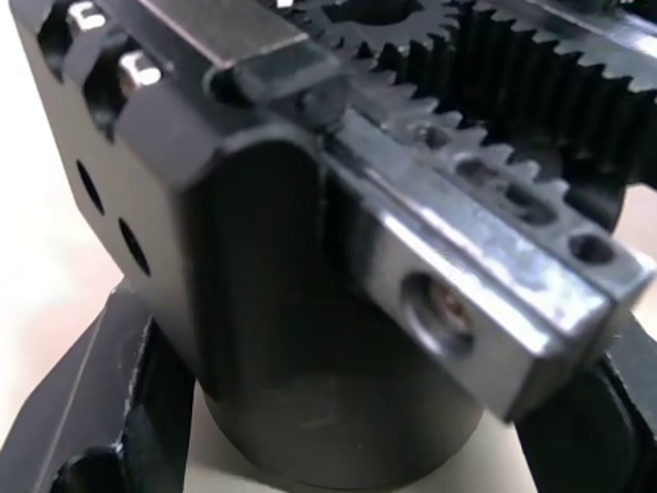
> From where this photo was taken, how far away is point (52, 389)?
6.4 centimeters.
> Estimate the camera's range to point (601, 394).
6.6 centimeters.
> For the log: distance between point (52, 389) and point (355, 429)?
3.5 centimeters.
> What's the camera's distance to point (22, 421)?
6.1 centimeters.
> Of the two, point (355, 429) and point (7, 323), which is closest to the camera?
Point (355, 429).
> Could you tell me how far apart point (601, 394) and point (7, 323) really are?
9.3 centimeters.
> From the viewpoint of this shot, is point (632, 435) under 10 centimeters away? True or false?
True.
